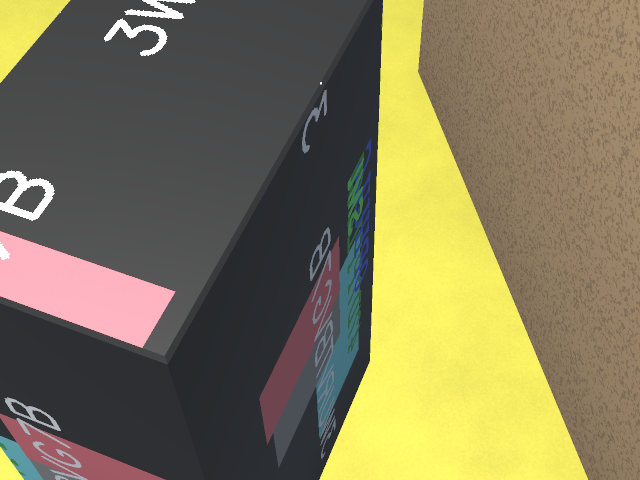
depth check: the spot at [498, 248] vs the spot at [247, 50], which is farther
The spot at [498, 248].
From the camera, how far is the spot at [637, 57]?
Approximately 8.3 in.
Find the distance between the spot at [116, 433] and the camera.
Approximately 7.0 in.
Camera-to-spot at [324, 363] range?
Approximately 9.9 in.
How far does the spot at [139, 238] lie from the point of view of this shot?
Approximately 6.1 in.
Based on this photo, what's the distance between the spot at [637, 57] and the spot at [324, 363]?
Approximately 4.3 in.
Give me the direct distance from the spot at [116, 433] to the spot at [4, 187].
Approximately 2.0 in.
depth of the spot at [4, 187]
Approximately 6.4 in.
